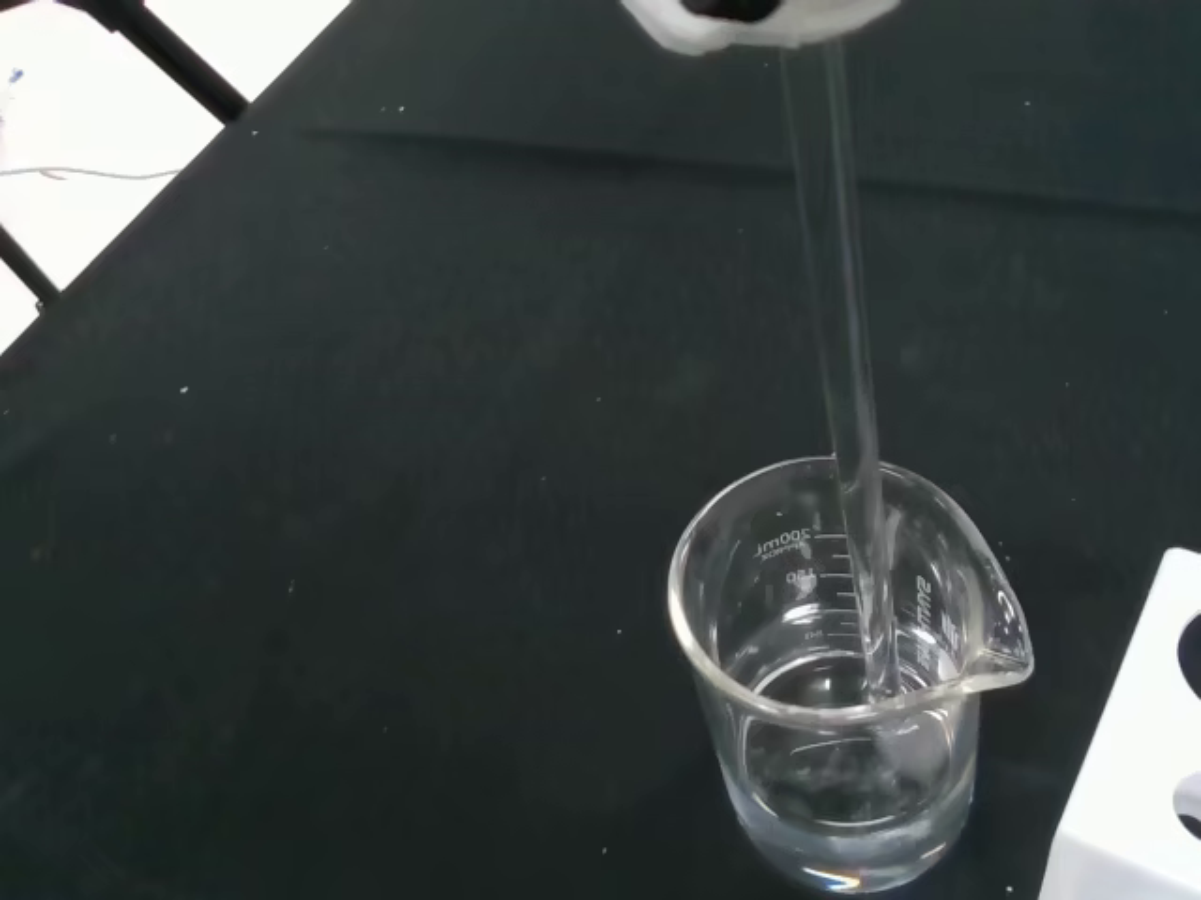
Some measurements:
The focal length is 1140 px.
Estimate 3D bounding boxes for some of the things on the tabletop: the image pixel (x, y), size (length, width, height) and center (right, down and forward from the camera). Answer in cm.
clear glass beaker: [839, 790]; [6.7, 6.6, 10.1]; [5.8, 6.0, 28.0] cm

